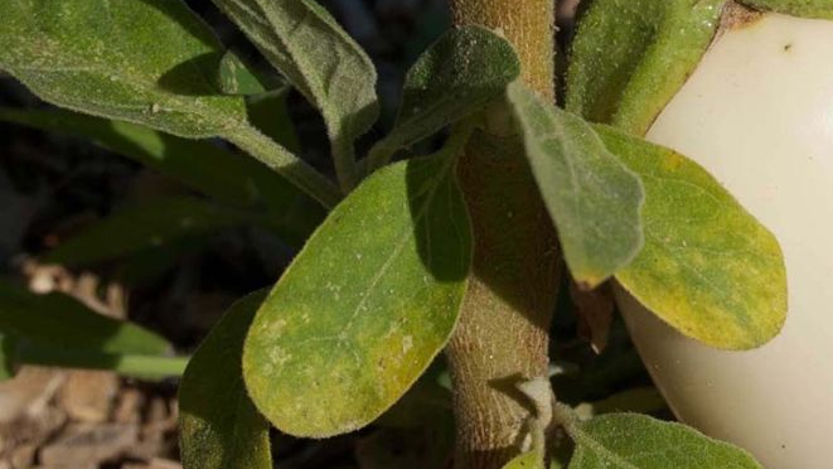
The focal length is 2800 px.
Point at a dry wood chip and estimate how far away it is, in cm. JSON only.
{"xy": [90, 446], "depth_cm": 53.6}
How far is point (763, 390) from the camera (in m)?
0.41
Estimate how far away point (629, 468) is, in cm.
40.1
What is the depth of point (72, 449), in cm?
53.5
